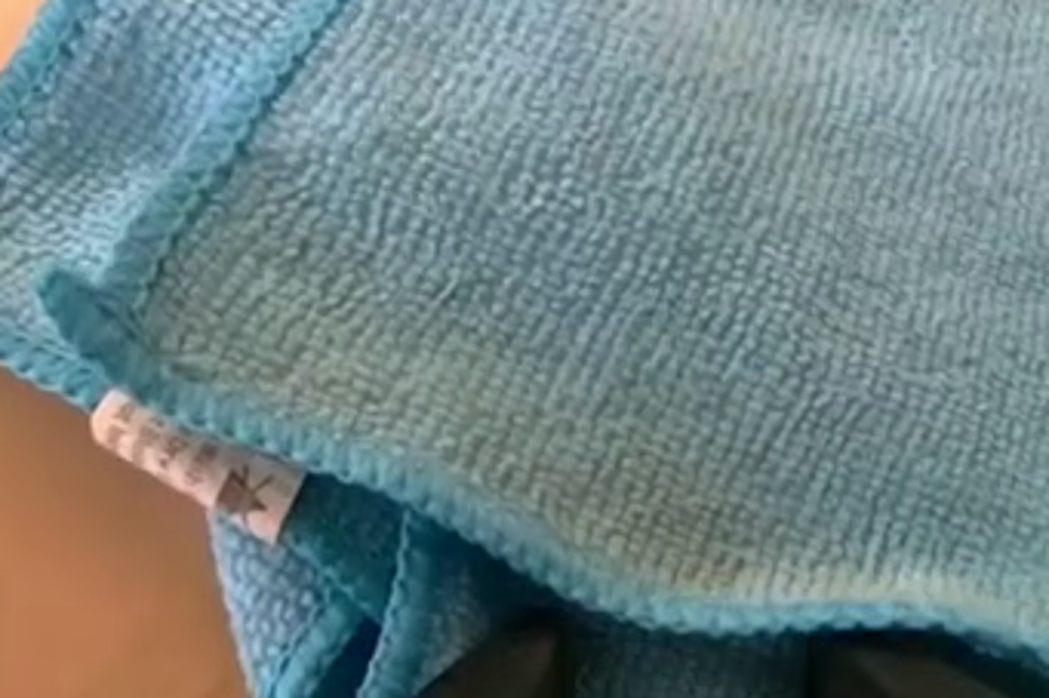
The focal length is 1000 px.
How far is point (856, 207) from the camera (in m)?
0.133
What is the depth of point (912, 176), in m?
0.137
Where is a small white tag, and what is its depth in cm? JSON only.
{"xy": [186, 462], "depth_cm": 10.7}
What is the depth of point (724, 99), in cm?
13.3
